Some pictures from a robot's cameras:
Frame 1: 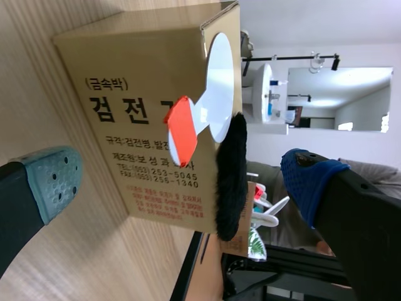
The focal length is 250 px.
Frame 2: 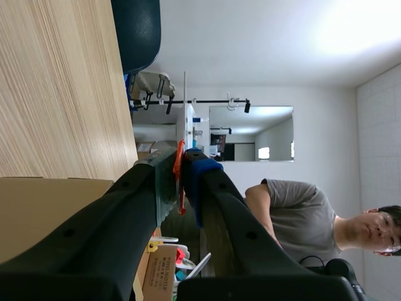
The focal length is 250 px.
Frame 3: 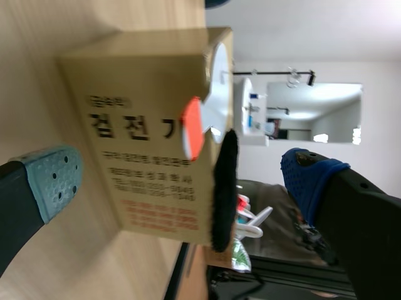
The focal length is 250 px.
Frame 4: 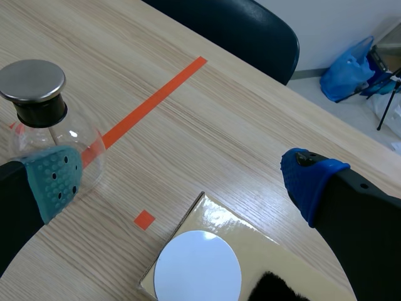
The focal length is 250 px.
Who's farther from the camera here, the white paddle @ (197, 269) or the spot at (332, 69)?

The spot at (332, 69)

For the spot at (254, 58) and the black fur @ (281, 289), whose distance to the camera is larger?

The spot at (254, 58)

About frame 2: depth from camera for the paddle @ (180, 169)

11.8 cm

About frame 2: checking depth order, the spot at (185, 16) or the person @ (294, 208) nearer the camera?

The person @ (294, 208)

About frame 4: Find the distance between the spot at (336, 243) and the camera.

8.3 cm

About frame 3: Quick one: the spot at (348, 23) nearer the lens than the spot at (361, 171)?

Yes

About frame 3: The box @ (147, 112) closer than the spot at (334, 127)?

Yes

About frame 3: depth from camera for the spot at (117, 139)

18.2 cm

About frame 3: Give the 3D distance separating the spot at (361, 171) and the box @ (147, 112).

273.6 cm

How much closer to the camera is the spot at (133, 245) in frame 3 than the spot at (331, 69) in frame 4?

139.2 cm

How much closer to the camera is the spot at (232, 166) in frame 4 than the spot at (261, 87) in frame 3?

219.7 cm

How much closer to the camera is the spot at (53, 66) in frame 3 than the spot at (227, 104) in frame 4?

29.0 cm

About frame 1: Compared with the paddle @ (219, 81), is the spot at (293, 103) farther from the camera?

Yes

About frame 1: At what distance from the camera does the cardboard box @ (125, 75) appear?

15.0 cm

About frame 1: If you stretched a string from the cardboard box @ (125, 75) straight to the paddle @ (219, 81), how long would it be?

5.8 cm

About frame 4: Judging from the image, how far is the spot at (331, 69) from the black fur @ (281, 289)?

181.2 cm

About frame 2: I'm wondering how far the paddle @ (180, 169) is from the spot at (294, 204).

96.7 cm

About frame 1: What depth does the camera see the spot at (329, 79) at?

240.8 cm

